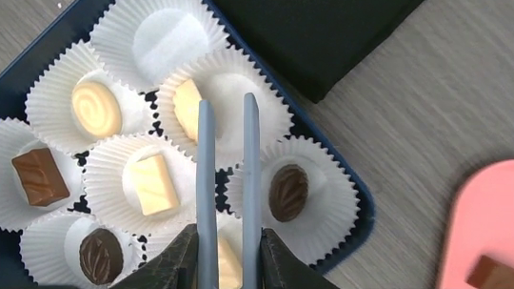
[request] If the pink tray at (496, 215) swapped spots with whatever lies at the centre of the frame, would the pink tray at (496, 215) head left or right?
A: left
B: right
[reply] A
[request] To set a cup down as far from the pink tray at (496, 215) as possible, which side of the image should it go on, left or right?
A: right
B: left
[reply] B
